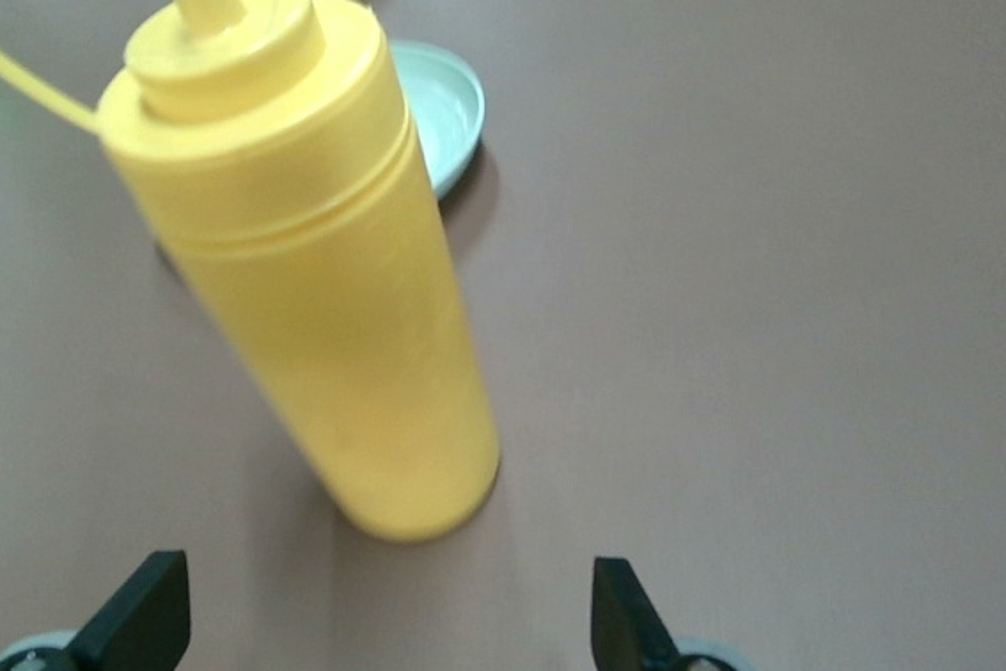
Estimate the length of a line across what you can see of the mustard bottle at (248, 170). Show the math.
Real size ~ 6.1 cm
Opposite edges: (163, 245), (389, 48)
Size in pixels = sqrt((389 - 163)**2 + (245 - 48)**2) = 300 px
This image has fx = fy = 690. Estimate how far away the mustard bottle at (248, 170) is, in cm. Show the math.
Distance from the camera = focal length * real size / size in pixels = 690 * 6.1 / 300 = 14.0 cm
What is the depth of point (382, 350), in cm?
16.5
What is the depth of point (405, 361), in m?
0.173
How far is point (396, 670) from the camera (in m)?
0.214
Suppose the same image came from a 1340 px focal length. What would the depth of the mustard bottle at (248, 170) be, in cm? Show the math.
Distance from the camera = focal length * real size / size in pixels = 1340 * 6.1 / 300 = 27.2 cm
